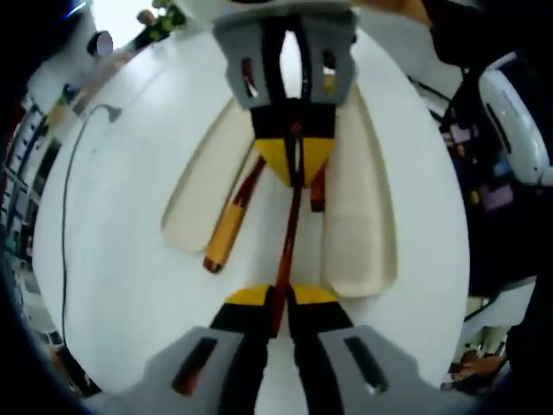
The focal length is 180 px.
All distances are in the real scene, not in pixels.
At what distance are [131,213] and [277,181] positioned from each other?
15.7 centimetres

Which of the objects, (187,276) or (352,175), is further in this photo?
(352,175)

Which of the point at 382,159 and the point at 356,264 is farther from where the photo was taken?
the point at 382,159

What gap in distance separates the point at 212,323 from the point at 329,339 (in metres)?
0.047

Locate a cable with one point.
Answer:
(64,216)

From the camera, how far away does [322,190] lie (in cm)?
13.8

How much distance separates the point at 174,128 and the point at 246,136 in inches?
4.10

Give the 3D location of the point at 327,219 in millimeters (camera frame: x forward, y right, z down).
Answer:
(136, 35, 11)

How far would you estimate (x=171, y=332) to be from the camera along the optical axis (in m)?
0.102

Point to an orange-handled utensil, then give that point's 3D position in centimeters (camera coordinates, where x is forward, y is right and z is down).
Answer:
(226, 226), at (13.0, -4.1, 1.6)

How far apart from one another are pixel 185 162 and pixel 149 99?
0.217m

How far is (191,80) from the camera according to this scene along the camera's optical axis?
0.751 ft

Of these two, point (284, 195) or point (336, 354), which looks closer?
point (336, 354)

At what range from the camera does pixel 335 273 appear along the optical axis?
4.75 inches

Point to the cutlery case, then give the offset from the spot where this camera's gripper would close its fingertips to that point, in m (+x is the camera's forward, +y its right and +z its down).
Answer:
(203, 186), offset (0.025, -0.067, -0.067)

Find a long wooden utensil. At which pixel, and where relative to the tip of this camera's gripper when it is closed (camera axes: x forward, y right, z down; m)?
[288, 233], offset (0.004, 0.007, -0.030)

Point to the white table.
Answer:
(121,225)

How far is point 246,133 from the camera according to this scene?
0.558ft

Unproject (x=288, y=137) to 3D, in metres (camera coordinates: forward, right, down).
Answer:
(0.117, 0.004, -0.046)

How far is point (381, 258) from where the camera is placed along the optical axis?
0.403 ft

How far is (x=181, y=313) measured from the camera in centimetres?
11.0

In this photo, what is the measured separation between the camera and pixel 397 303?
0.108 m
